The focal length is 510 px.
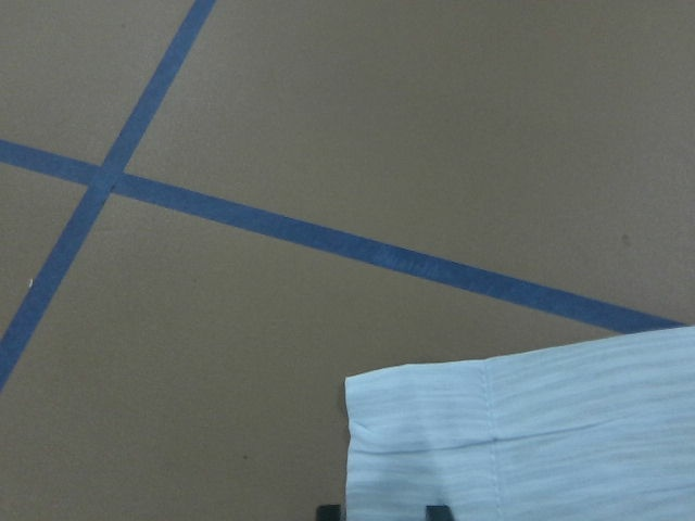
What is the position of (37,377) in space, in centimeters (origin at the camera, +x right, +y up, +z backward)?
(-11.2, -4.1, -18.1)

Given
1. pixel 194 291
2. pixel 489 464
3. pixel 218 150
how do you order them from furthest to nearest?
1. pixel 218 150
2. pixel 194 291
3. pixel 489 464

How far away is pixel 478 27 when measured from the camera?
240mm

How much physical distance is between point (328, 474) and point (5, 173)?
0.18 meters

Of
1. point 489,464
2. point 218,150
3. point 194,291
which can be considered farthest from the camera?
point 218,150

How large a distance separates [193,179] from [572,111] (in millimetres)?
166

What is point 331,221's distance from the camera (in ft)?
0.66

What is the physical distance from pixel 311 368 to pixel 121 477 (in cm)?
7.2

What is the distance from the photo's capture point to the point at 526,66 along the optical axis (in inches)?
9.08

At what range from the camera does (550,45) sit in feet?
0.77

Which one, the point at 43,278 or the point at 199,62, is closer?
the point at 43,278

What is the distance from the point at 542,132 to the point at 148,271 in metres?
0.17

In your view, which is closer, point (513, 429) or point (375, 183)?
point (513, 429)

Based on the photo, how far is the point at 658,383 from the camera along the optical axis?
174 mm

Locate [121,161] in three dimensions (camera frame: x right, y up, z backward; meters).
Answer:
(-0.097, 0.044, -0.215)

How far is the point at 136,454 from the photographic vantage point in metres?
0.17

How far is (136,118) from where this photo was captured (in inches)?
8.78

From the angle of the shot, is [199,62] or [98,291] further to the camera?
[199,62]

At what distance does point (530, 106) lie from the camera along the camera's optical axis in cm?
22.2

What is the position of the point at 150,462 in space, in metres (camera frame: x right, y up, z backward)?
(-0.066, -0.067, -0.169)

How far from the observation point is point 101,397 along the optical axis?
17.8 cm

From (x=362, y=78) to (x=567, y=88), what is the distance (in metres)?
0.09

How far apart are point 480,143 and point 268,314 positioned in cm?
11.4
